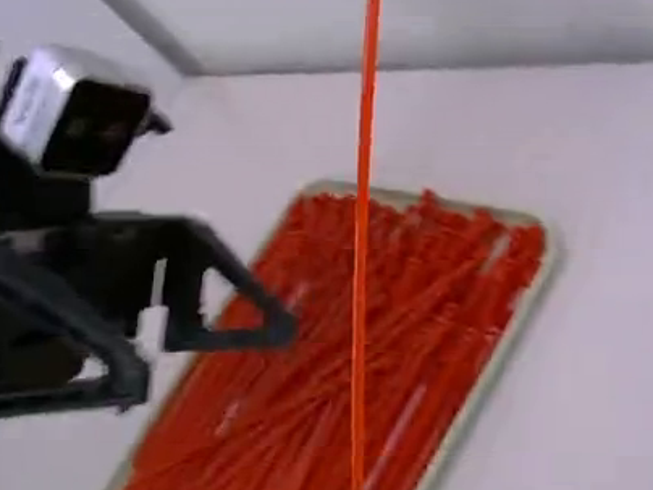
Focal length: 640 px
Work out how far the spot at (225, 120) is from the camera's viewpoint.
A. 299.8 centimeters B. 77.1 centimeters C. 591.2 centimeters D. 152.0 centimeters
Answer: B
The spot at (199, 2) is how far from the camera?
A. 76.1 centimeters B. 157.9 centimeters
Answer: A
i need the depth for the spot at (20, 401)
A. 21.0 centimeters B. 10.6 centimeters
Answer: A
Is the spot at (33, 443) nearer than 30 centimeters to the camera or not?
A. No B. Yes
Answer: A
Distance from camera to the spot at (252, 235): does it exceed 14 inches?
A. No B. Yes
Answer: B
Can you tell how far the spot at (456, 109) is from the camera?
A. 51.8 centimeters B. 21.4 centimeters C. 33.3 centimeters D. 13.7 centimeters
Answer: A
